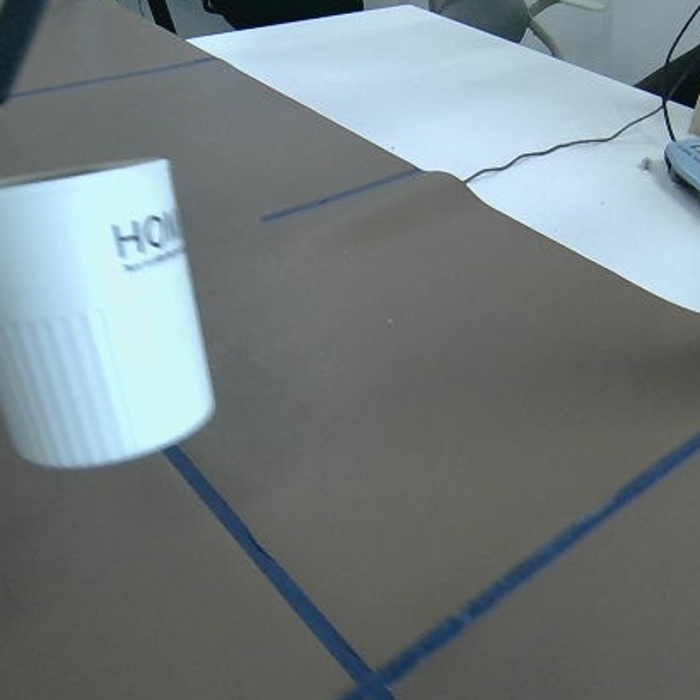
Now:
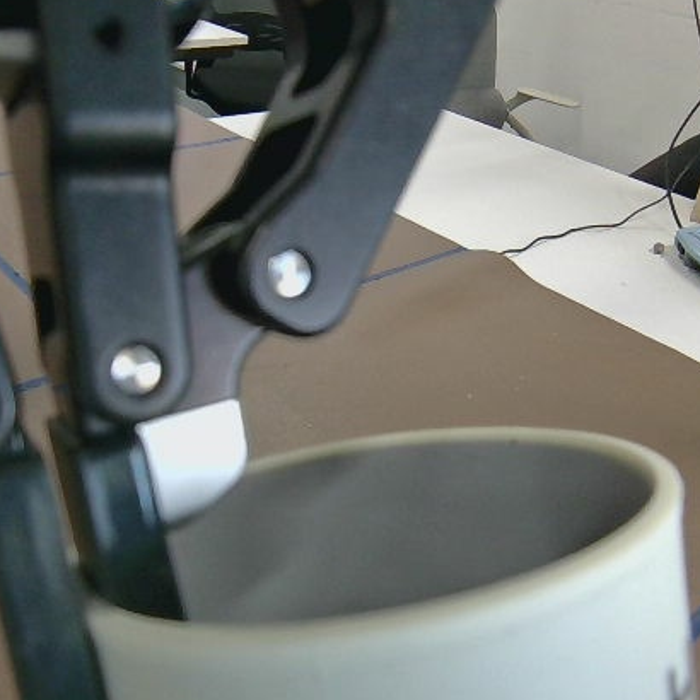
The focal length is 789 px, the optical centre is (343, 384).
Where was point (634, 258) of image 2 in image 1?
[619, 175]
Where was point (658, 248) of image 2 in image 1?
[645, 163]
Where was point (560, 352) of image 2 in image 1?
[492, 275]
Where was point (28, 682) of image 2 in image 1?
on the gripper
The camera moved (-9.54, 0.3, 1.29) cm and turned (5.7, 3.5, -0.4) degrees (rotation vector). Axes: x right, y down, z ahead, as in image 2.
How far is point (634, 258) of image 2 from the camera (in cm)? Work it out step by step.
Same point in image 1: (619, 175)
Lens distortion: small
With the camera's turn undone = (619, 175) rotated by (-5.7, -3.5, 0.4) degrees = (562, 262)
Disparity in x = 562 − 634 = -72 px
Pixels from centre = 562 − 343 = 219 px
Depth = (focal length × move right − pixels from centre × move ahead) / disparity = (789 × (-9.54) − 219 × 1.29) / (-72) = (-7527.06 − 282.51) / (-72) = -7809.57 / (-72) = 108.5 cm
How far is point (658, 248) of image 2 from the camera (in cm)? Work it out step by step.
Same point in image 1: (645, 163)
Lens distortion: small
With the camera's turn undone = (645, 163) rotated by (-5.7, -3.5, 0.4) degrees = (586, 251)
Disparity in x = 586 − 658 = -72 px
Pixels from centre = 586 − 343 = 243 px
Depth = (focal length × move right − pixels from centre × move ahead) / disparity = (789 × (-9.54) − 243 × 1.29) / (-72) = (-7527.06 − 313.47) / (-72) = -7840.53 / (-72) = 108.9 cm
